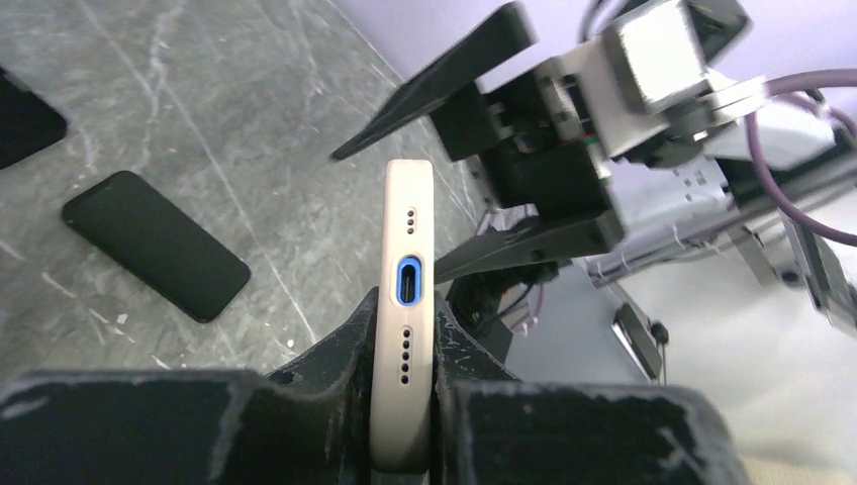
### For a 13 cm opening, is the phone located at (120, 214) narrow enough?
Yes.

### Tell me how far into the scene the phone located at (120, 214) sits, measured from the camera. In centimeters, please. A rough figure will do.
37 cm.

